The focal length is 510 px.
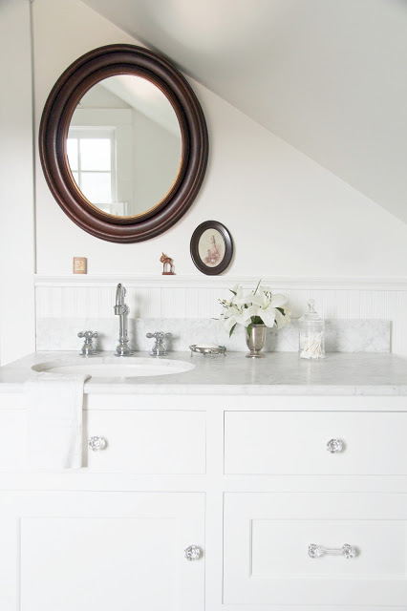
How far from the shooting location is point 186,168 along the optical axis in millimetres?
1871

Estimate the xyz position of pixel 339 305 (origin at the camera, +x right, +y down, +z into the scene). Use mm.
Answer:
(517, 2, 1941)

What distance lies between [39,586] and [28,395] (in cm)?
49

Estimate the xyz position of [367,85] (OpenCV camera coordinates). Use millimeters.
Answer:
(399, -536, 1244)

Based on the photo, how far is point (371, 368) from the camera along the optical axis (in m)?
1.54

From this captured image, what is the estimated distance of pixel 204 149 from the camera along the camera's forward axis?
1.87 meters

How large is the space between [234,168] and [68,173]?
0.61m

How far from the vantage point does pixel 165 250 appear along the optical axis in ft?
6.30

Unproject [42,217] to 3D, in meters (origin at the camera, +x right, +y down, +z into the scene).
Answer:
(-0.60, -0.33, 1.91)

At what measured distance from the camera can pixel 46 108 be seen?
1.87 m

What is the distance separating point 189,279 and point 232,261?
176mm

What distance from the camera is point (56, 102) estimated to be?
6.12ft

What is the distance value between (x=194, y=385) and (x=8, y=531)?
608mm

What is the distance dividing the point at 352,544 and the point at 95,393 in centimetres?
76

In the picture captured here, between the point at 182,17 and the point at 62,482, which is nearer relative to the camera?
the point at 62,482

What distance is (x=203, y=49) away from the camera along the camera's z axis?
163 cm

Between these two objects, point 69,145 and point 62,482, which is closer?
point 62,482

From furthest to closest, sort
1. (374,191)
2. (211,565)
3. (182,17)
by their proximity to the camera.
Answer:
(374,191) > (182,17) > (211,565)

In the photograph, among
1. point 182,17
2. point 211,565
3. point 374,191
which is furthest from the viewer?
point 374,191

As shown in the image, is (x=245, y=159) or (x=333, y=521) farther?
(x=245, y=159)

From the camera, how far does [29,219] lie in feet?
6.20

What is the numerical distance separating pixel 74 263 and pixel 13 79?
71 centimetres

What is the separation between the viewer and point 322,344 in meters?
1.76
